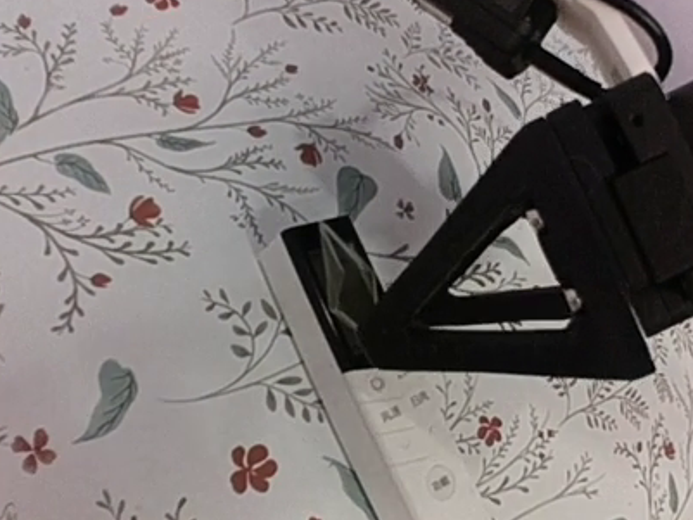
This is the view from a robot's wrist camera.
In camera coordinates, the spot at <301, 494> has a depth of 0.18 m.
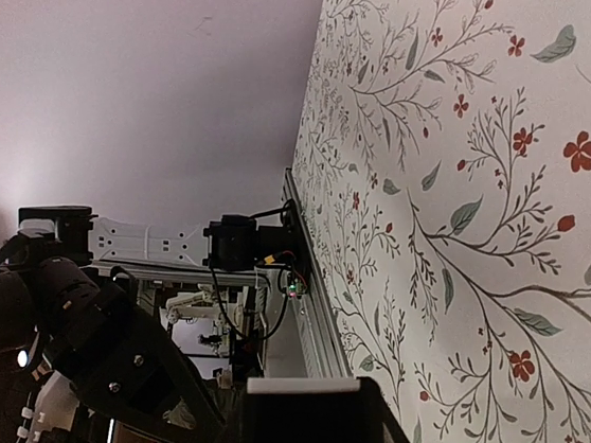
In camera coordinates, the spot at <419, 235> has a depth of 0.24 m.
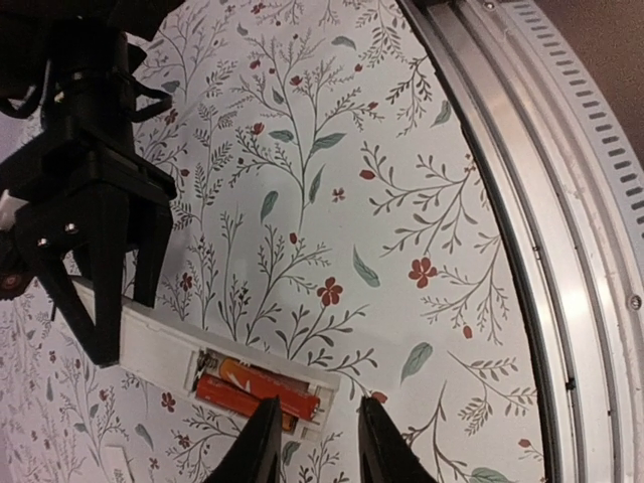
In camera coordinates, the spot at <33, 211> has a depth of 0.12 m.
